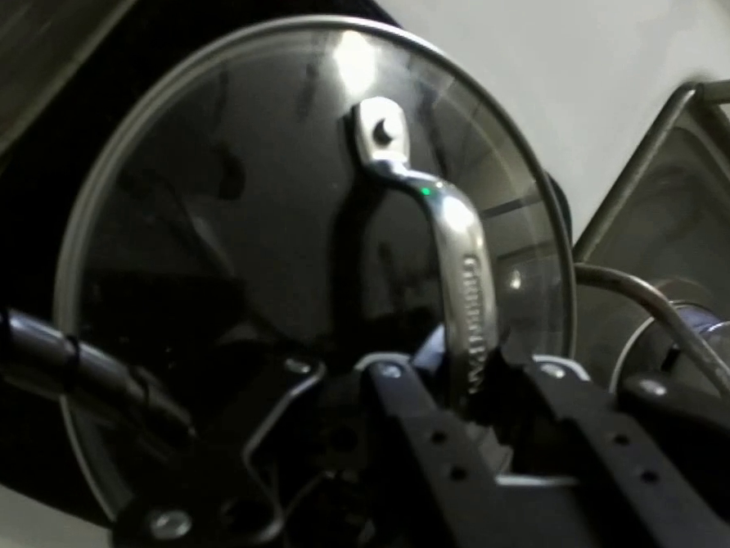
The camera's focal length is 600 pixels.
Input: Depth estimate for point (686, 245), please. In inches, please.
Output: 11.2 inches.
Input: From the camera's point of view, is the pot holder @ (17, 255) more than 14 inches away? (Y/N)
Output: N.
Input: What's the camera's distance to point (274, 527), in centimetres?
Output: 8.6 centimetres.
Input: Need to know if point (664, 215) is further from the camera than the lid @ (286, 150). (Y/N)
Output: Y.
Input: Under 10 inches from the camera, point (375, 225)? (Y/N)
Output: Y.
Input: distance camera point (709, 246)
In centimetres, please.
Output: 29.1 centimetres.
